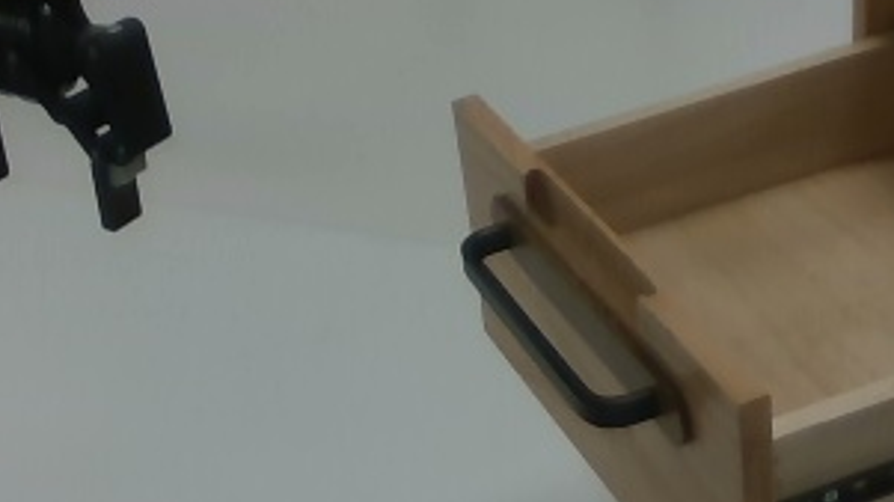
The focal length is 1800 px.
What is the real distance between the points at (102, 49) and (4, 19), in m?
0.062
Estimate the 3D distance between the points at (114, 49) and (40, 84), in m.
0.047
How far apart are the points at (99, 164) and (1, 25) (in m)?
0.077
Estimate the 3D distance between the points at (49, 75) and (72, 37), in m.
0.024
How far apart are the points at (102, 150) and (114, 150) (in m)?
0.006
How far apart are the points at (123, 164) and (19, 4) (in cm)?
8.9
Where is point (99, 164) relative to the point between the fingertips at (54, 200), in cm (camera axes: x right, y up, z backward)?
3.0, 1.3, 5.1
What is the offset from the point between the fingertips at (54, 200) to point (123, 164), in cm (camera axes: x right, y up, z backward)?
4.1, 1.3, 5.0
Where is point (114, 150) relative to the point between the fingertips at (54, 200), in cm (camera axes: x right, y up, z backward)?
3.8, 1.9, 5.8
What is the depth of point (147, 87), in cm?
81.8
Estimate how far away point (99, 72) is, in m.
0.802
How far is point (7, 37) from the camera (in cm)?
83.0
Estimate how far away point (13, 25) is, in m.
0.823
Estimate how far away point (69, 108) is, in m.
0.825
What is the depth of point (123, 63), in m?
0.804
